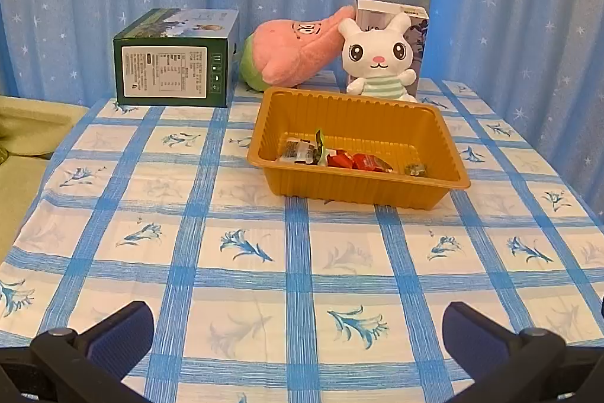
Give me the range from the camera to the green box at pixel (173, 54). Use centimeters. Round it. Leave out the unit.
72
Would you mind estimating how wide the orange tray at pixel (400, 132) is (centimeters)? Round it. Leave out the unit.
28
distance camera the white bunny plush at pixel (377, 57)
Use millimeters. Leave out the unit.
729
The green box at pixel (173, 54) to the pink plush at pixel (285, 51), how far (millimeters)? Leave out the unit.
206
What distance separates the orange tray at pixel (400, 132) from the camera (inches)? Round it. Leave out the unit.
27
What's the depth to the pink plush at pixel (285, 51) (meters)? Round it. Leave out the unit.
0.79
